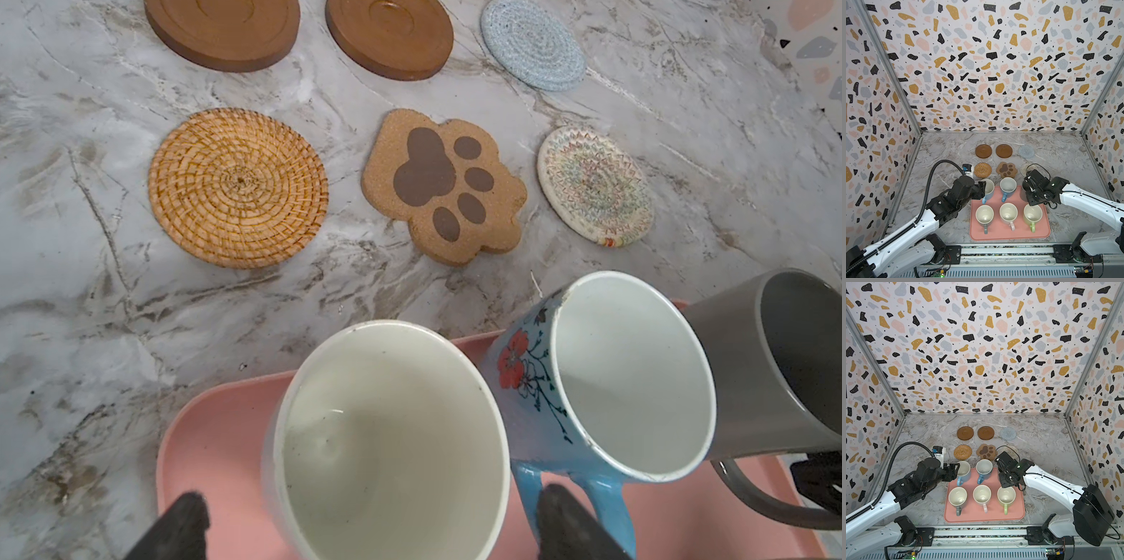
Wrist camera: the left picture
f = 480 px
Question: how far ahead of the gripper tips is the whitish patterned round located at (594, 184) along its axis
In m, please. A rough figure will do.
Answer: 0.30 meters

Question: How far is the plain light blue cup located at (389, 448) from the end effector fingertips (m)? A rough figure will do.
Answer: 0.15 meters

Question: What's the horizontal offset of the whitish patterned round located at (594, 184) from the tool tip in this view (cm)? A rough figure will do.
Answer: 18 centimeters to the right

